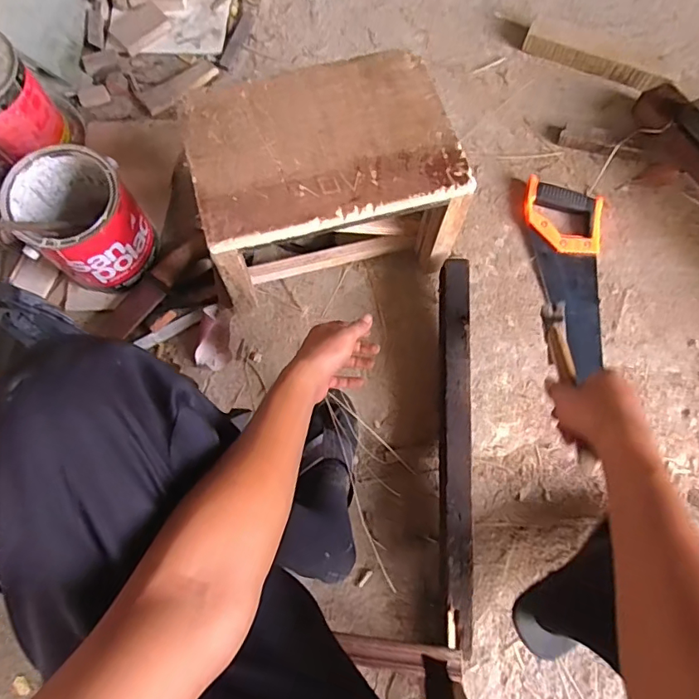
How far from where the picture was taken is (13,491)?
308mm

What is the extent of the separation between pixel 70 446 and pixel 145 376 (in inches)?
3.00

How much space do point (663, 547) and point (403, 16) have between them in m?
1.005

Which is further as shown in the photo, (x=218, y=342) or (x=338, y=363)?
(x=218, y=342)

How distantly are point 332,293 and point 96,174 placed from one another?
39.5 cm

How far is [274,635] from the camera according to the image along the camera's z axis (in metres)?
0.421

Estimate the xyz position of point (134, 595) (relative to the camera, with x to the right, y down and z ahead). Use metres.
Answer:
(-0.127, 0.146, 0.287)

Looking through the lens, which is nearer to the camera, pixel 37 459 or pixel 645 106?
pixel 37 459

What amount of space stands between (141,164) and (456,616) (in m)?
0.849

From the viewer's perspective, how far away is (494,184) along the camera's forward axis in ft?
2.789

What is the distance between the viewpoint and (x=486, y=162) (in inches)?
34.01

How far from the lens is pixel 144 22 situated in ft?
3.102

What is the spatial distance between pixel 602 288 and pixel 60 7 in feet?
3.457

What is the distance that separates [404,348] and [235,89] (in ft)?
1.382

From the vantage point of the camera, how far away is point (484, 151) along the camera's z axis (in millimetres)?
870

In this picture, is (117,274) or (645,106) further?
(645,106)

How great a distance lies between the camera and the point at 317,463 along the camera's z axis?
2.202ft

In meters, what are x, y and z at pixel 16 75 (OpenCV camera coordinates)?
(-0.493, -0.404, 0.749)

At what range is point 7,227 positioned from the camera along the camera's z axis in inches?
24.89

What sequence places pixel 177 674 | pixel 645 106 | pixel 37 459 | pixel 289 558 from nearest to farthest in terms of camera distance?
1. pixel 177 674
2. pixel 37 459
3. pixel 289 558
4. pixel 645 106

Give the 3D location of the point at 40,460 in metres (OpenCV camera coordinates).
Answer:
(-0.196, 0.071, 0.310)

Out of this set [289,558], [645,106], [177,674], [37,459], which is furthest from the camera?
[645,106]

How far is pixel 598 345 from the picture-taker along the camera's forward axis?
762mm
